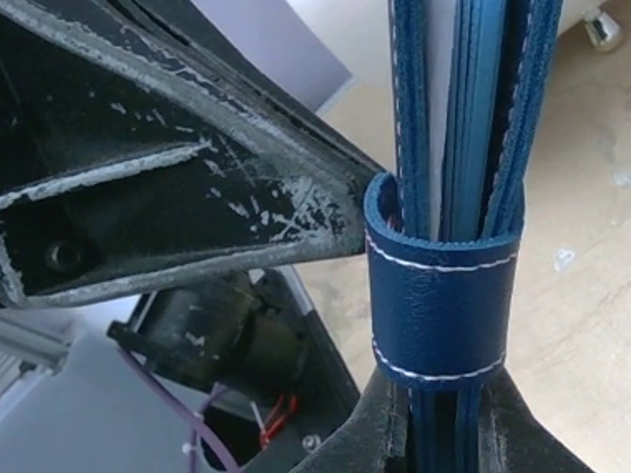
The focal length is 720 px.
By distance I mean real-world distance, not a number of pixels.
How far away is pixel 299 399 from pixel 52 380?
1.350 ft

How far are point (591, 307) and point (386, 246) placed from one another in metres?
0.382

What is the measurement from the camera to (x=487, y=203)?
0.321ft

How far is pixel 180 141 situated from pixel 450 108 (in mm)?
67

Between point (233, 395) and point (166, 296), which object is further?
point (233, 395)

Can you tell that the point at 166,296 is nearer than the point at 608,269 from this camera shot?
No

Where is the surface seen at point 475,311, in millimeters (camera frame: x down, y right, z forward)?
(11, 23, 103)

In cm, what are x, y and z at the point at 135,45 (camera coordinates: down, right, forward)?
(-3.4, -3.1, 14.0)

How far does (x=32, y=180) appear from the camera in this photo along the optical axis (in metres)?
0.165

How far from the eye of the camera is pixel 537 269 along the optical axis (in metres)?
0.486

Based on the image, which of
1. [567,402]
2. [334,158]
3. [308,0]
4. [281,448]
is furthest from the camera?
[281,448]

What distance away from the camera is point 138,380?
751mm

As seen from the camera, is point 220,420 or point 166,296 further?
point 220,420

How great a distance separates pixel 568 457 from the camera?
0.280 feet

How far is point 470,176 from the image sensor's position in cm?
9.5

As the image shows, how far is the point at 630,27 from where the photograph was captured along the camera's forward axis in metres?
0.529

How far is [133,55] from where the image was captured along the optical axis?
0.138 m

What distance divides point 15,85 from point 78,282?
42 mm

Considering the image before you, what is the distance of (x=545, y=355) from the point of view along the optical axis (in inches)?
17.72

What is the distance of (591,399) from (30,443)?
65.0cm

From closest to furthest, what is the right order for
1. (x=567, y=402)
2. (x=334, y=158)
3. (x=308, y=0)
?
(x=334, y=158) < (x=567, y=402) < (x=308, y=0)

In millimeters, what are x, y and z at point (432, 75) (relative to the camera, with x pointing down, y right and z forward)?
(-20, 15, 91)

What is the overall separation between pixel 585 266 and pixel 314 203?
0.374 metres
